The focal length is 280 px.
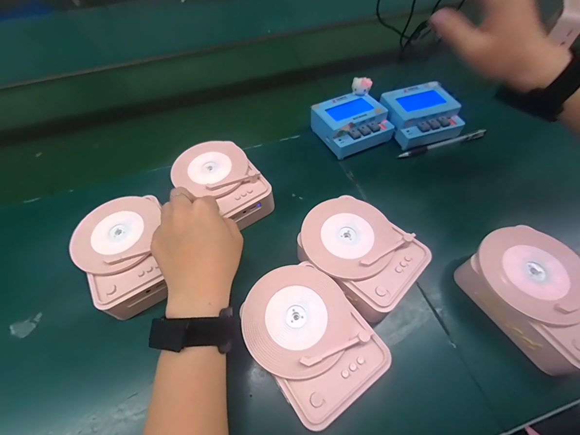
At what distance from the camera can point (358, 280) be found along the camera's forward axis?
281 mm

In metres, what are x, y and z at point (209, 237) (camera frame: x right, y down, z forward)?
(-0.074, 0.019, 0.255)

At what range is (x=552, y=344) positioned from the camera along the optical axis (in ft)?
0.81

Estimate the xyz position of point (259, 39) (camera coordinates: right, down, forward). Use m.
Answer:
(-0.073, -0.428, 0.664)

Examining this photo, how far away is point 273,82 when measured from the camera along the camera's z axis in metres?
0.54

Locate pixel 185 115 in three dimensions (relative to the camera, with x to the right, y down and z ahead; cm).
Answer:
(-19.3, -18.8, 51.0)

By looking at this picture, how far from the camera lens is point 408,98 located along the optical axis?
0.45 metres

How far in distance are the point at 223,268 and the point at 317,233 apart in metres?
0.11

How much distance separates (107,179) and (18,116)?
1.546ft

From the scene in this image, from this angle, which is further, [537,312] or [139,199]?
[139,199]

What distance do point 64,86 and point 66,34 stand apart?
1.139 ft

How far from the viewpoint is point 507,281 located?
27.5 cm

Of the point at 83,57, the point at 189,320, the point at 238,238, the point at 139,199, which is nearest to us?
the point at 189,320

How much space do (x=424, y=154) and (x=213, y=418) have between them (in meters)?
0.43

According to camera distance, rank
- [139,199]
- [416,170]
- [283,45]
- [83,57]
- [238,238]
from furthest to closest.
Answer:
[83,57] → [283,45] → [416,170] → [139,199] → [238,238]

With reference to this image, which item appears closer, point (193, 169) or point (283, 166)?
point (193, 169)

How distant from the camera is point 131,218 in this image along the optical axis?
1.089 ft

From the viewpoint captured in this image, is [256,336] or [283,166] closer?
[256,336]

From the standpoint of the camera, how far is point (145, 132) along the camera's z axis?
494 mm

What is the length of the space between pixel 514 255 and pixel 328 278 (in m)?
0.20

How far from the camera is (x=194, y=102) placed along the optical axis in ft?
1.73

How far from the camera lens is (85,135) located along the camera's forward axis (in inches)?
20.04

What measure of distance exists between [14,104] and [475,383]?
1.02 meters
